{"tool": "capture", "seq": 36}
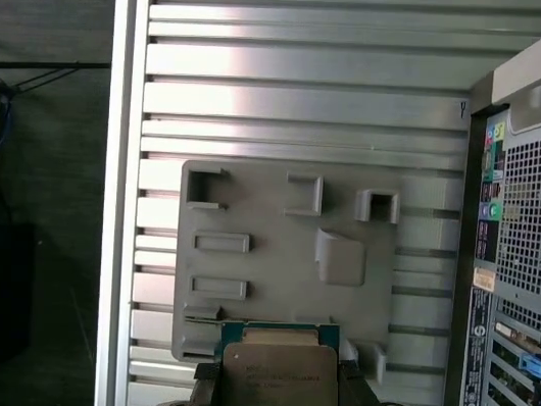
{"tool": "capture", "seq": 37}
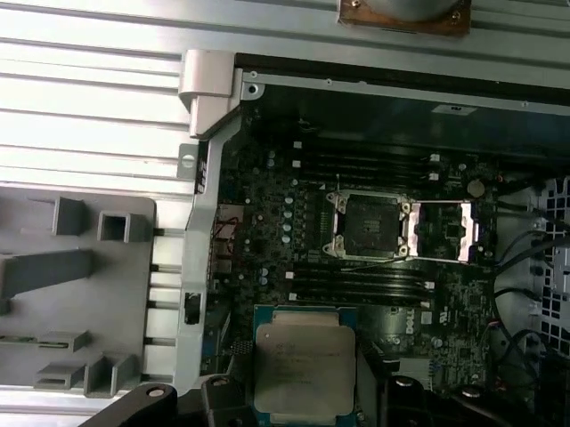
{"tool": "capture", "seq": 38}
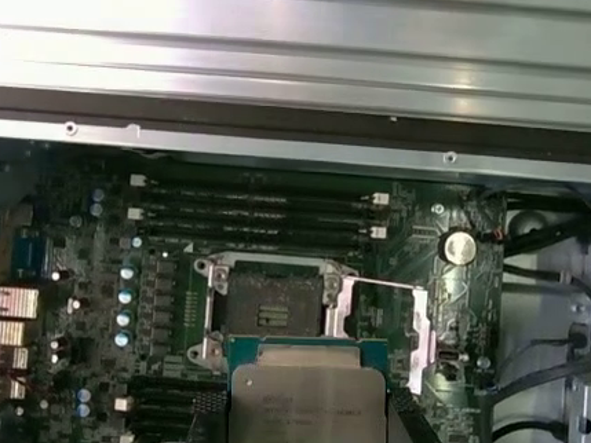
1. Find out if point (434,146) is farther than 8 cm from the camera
yes
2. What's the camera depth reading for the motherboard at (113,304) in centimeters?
Roughly 34.0 cm.
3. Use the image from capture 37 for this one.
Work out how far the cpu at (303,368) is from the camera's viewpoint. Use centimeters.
The cpu at (303,368) sits about 14.9 cm away.
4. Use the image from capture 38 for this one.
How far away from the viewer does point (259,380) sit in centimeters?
15.3 cm, roughly.
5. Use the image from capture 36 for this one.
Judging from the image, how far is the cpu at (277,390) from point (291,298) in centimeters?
That's roughly 26.1 cm.
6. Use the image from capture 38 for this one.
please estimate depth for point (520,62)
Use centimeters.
It's 37.3 cm away.
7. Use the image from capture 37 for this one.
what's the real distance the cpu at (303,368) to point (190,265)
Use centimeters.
Just about 10.5 cm.
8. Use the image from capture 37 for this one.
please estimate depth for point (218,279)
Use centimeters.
It's about 35.7 cm away.
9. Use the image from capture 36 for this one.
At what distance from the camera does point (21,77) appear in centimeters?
Looks like 124.8 cm.
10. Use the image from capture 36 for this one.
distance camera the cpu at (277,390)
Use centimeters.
The cpu at (277,390) sits about 14.7 cm away.
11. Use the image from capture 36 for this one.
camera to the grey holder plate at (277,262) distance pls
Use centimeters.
Its depth is about 40.7 cm.
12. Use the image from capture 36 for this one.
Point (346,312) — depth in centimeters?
Point (346,312) sits about 40.4 cm away.
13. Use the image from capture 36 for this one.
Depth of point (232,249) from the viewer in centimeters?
Its depth is about 40.1 cm.
